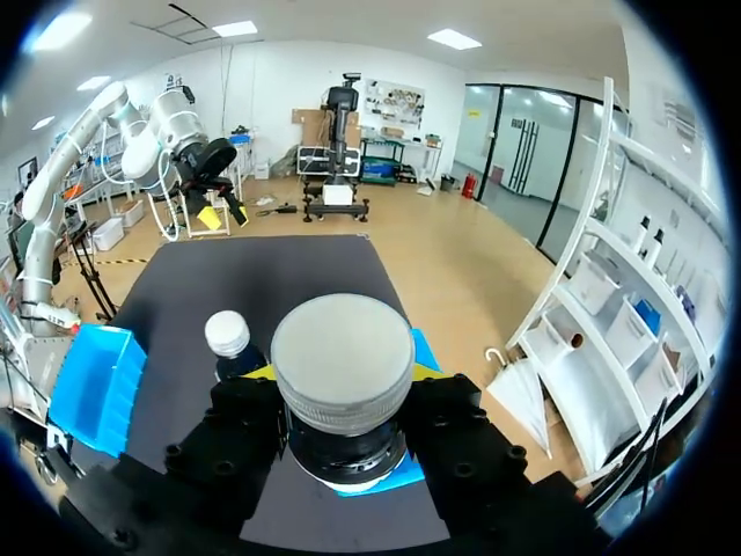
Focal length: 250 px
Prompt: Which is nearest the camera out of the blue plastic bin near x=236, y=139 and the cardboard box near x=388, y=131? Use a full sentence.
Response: Checking the blue plastic bin near x=236, y=139 against the cardboard box near x=388, y=131, the one with less depth is the blue plastic bin.

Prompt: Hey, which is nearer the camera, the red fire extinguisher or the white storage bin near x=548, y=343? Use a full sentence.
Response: Depth-wise, of the red fire extinguisher and the white storage bin near x=548, y=343, the nearer is the white storage bin.

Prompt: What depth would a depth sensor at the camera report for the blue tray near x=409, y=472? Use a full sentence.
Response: The depth of the blue tray near x=409, y=472 is 22.7 centimetres.

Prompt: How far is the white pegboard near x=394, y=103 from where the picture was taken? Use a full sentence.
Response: In camera coordinates, the white pegboard near x=394, y=103 has a depth of 357.4 centimetres.

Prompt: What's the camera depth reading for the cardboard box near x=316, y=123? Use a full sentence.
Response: Measured from the camera, the cardboard box near x=316, y=123 is 333.0 centimetres away.

